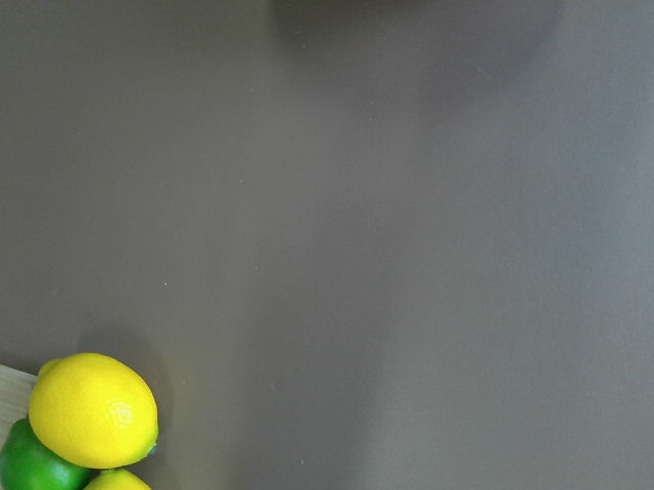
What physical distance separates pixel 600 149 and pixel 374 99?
0.15 meters

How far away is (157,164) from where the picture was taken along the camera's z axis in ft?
1.19

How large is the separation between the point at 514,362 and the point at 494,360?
0.01m

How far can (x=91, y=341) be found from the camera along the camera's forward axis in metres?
0.37

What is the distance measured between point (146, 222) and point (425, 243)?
210mm

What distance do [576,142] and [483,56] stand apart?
0.09m

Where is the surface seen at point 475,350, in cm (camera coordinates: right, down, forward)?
(9.8, 7.2, 31.5)

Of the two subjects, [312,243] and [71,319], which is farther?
[71,319]

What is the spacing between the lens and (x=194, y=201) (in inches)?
14.02

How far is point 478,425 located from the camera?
0.31m

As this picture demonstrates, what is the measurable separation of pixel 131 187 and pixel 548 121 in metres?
0.31

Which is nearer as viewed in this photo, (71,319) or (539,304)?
(539,304)

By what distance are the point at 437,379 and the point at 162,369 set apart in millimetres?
201

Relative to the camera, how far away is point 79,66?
0.38 metres

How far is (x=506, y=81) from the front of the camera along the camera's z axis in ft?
1.05

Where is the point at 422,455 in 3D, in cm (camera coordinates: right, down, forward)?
(6.3, 14.3, 31.8)

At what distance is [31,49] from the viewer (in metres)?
0.39

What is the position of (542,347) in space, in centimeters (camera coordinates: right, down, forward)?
(13.9, 6.8, 30.7)

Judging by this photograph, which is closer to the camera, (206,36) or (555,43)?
(555,43)

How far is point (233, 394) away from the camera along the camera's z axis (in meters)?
0.34

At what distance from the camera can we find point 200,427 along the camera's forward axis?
34.7 centimetres
